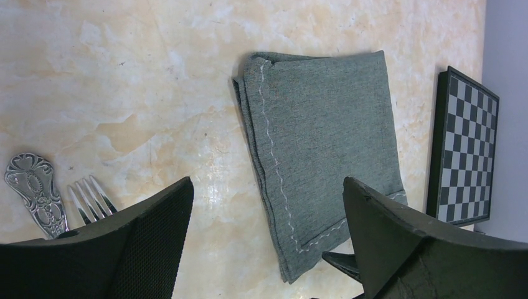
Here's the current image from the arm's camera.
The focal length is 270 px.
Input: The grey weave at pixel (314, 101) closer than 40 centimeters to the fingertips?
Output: yes
